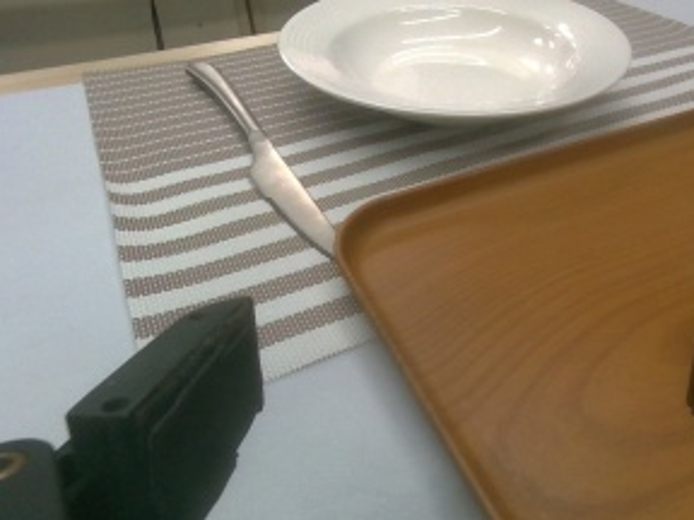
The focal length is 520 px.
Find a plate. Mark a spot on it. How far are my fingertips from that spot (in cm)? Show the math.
Where the fingertips would meet: at (471, 319), depth ~ 11.2 cm
Plate: at (475, 61), depth ~ 35.4 cm
Ahead = object depth - fingertip depth = 35.4 - 11.2 = 24.2 cm
Right of the fingertips ~ 2.6 cm
Down from the fingertips ~ -16.1 cm
Total distance = sqrt(ahead**2 + right**2 + down**2) = sqrt(24.2**2 + 2.6**2 + (-16.1)**2) = 29.2 cm
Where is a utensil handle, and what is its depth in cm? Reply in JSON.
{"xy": [201, 71], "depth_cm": 33.8}
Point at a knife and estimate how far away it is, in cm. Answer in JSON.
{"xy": [280, 186], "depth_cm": 25.7}
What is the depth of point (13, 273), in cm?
21.0
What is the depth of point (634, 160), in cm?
27.5
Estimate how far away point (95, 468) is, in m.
0.060
